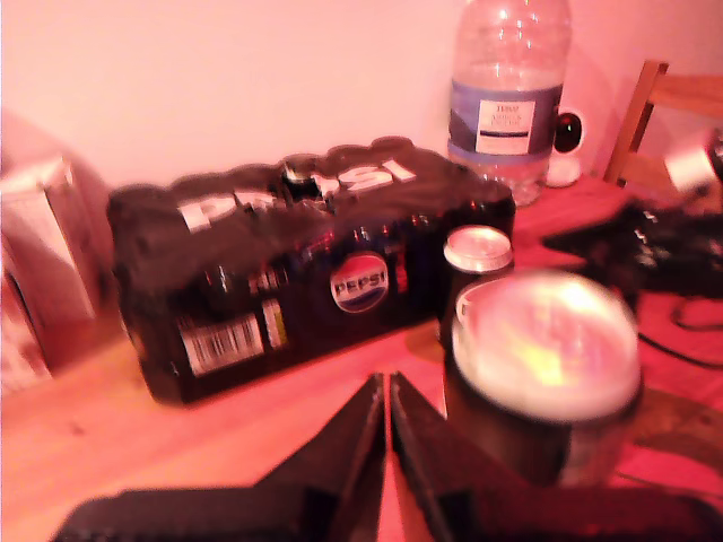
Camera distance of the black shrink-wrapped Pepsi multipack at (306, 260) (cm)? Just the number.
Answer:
44.4
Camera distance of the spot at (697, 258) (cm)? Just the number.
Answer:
35.0
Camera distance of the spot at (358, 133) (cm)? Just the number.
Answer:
71.6
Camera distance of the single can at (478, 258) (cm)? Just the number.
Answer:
43.5
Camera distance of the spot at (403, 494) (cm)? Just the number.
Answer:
10.7
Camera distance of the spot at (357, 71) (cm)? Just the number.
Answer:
67.5
